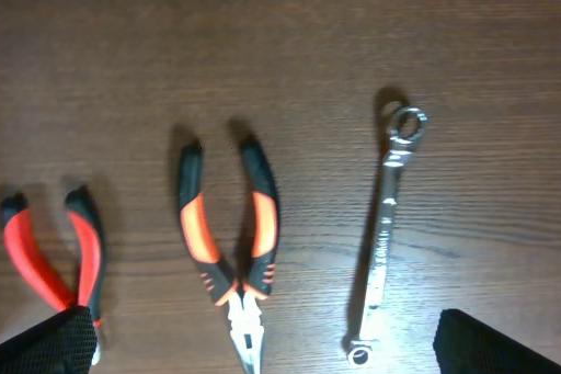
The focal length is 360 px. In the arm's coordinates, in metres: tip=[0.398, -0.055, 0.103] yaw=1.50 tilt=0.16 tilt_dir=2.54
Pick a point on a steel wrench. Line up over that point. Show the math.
Steel wrench: at (387, 221)
Going straight down, the gripper lands at: (249, 201)
Offset right in the image ≈ 0.078 m
Offset up in the image ≈ -0.011 m
Image right, in the arm's axes = (cos(yaw), sin(yaw)) = (cos(1.50), sin(1.50)) = (0.071, 0.997)
Image up, in the arm's axes = (-sin(yaw), cos(yaw)) = (-0.997, 0.071)
Move = offset right × image right + offset up × image up = 0.078 × (0.071, 0.997) + (-0.011) × (-0.997, 0.071) = (0.017, 0.077) m
Goal = tip + move = (0.398, -0.055) + (0.017, 0.077) = (0.415, 0.022) m
Length of the move = √(0.017² + 0.077²) = 0.079 m
Lined up before the move (within 0.02 m)? 0.079 ≥ 0.02, so no
